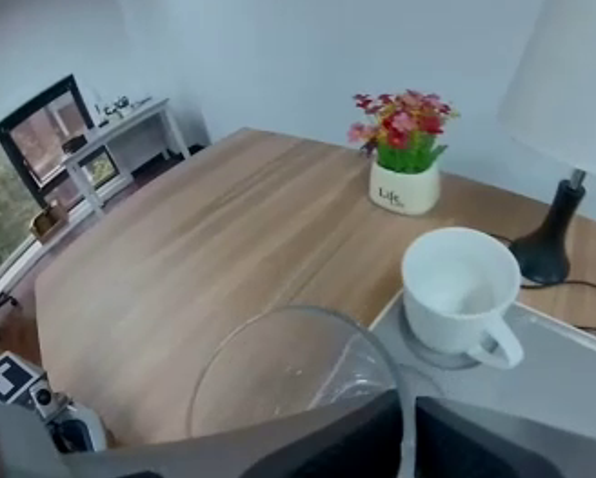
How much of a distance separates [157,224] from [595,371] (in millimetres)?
822

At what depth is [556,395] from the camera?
0.550 feet

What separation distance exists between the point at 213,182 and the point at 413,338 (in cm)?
61.4

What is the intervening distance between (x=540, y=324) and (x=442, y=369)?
141 millimetres

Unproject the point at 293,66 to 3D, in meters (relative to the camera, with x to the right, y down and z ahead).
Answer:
(-0.070, -0.842, 1.287)

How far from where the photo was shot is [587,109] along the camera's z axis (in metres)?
0.112

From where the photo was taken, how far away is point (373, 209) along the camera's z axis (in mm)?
467

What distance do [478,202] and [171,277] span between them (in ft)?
1.820

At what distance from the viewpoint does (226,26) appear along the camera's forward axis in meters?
1.561

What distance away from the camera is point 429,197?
40.5cm

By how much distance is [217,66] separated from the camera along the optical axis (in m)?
1.852

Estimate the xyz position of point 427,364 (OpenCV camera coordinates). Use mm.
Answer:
(129, 135, 249)

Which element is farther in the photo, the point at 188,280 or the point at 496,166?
the point at 496,166

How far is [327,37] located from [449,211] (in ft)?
3.381

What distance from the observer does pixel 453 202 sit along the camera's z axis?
424mm

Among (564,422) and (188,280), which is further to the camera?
(188,280)

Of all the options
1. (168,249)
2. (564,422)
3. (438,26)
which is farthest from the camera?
(438,26)

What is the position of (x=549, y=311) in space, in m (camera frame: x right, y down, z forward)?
(0.300, 0.091, 0.231)

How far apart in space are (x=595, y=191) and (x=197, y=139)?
314.5cm

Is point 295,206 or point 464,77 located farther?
point 464,77

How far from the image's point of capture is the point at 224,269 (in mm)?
465

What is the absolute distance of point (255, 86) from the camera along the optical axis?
1621 millimetres

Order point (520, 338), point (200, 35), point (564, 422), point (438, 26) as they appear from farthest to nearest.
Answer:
point (200, 35)
point (438, 26)
point (520, 338)
point (564, 422)
